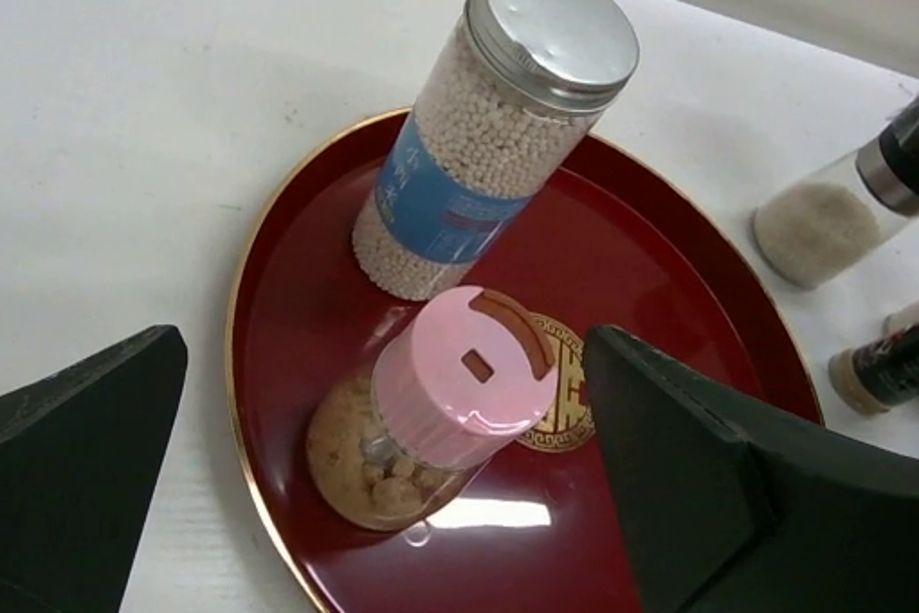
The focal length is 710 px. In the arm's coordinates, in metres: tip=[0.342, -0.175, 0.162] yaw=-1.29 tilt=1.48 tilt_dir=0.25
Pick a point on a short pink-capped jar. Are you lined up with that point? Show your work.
Short pink-capped jar: at (444, 408)
Spot straight below the gripper: (262, 493)
Error right in the image ≈ 0.032 m
Error up in the image ≈ 0.004 m
Image right, in the arm's axes = (cos(yaw), sin(yaw)) = (cos(-1.29), sin(-1.29)) = (0.277, -0.961)
Image up, in the arm's axes = (-sin(yaw), cos(yaw)) = (0.961, 0.277)
Move = error right * image right + error up * image up = 0.032 * (0.277, -0.961) + 0.004 * (0.961, 0.277) = (0.013, -0.030) m
Target = tip + move = (0.342, -0.175) + (0.013, -0.030) = (0.355, -0.205) m
Distance to move = sqrt(0.013^2 + (-0.030)^2) = 0.033 m
Lined up (within 0.02 m)? 0.033 >= 0.02, so no
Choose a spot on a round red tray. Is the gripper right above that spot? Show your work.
Round red tray: at (651, 273)
Spot straight below the gripper: (262, 493)
Error right in the image ≈ 0.208 m
Error up in the image ≈ 0.148 m
Image right, in the arm's axes = (cos(yaw), sin(yaw)) = (cos(-1.29), sin(-1.29)) = (0.277, -0.961)
Image up, in the arm's axes = (-sin(yaw), cos(yaw)) = (0.961, 0.277)
Move = error right * image right + error up * image up = 0.208 * (0.277, -0.961) + 0.148 * (0.961, 0.277) = (0.200, -0.159) m
Target = tip + move = (0.342, -0.175) + (0.200, -0.159) = (0.542, -0.334) m
Distance to move = sqrt(0.200^2 + (-0.159)^2) = 0.256 m
Lined up (within 0.02 m)? 0.256 >= 0.02, so no
